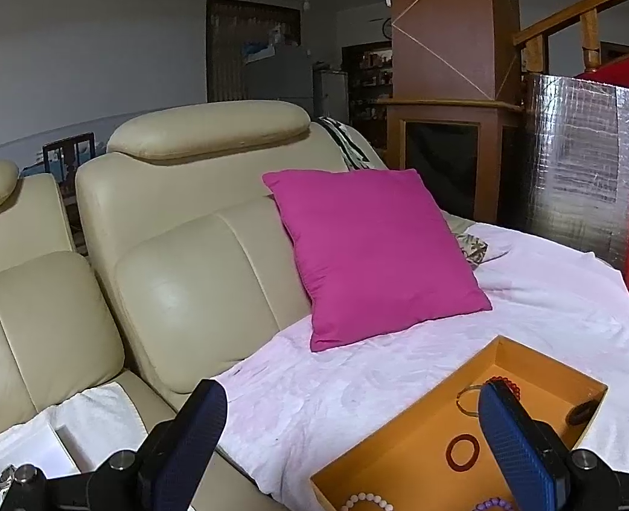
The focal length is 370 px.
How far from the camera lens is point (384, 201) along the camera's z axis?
2.483ft

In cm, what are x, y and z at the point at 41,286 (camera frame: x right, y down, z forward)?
(-54.2, 4.7, 58.6)

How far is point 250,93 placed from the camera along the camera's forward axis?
4.483m

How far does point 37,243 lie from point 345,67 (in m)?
5.221

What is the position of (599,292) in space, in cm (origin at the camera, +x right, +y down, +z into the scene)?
(67.2, 7.6, 68.6)

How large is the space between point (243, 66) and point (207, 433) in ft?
16.419

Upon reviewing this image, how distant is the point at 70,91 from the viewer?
9.736ft

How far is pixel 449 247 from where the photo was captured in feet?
2.509

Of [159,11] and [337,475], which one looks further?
[159,11]

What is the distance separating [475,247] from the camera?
0.810 meters

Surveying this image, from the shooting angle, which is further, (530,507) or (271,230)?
(271,230)

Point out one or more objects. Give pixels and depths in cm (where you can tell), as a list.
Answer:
- silver foil board [622,161]: 86.7 cm
- dark red bangle [462,452]
- cream sofa [194,294]: 64.0 cm
- pink cushion [381,257]: 68.8 cm
- orange tray [411,450]: 41.6 cm

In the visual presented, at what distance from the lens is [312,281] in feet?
2.222

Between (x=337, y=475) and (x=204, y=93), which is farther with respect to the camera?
(x=204, y=93)

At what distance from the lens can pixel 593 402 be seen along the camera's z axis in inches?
14.83

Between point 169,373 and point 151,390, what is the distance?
83 millimetres

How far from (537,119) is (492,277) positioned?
666 mm

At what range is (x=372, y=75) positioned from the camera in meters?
4.709
